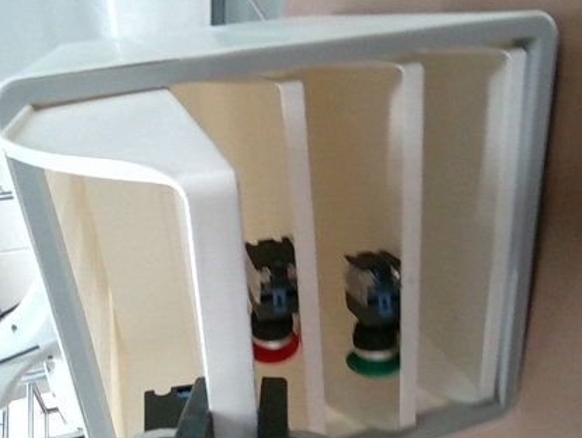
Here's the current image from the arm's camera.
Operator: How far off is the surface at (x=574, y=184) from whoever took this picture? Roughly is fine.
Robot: Close to 32 cm.
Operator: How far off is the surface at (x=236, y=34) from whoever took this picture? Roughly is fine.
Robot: Close to 35 cm.
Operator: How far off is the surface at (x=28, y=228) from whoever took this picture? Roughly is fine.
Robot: Close to 25 cm.
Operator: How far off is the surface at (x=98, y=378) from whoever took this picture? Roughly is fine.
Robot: Close to 29 cm.
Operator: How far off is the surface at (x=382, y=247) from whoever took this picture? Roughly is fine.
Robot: Close to 36 cm.
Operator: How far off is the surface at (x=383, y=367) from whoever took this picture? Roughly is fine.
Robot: Close to 36 cm.
